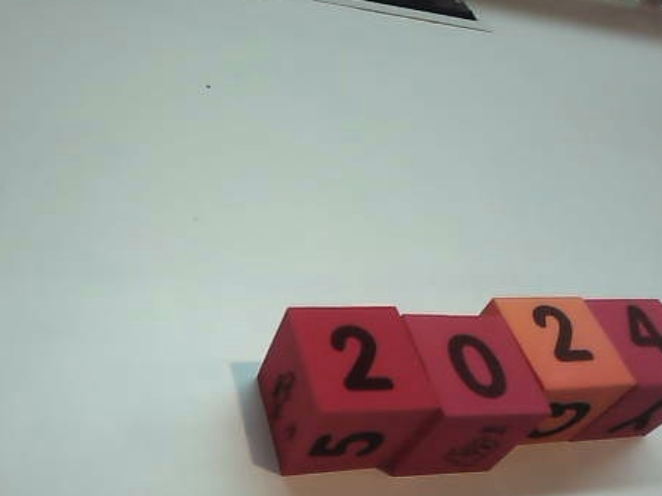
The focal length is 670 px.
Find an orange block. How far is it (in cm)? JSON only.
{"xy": [582, 375], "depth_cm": 28.6}
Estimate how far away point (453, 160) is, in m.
0.47
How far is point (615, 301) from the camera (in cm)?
32.7
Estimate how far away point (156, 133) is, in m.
0.40
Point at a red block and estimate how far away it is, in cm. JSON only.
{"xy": [345, 390], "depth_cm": 24.9}
